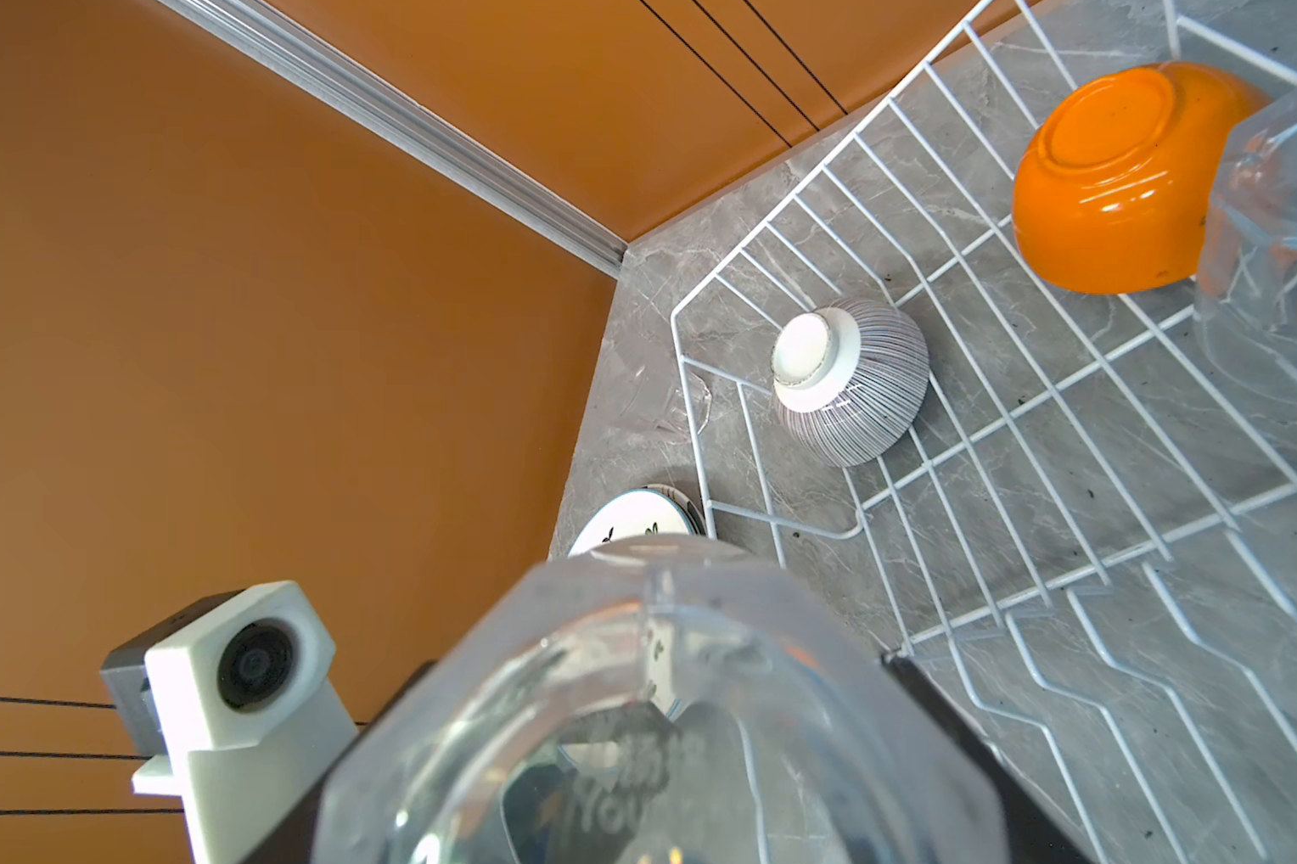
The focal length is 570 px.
- the striped bowl span across: 0.095 m
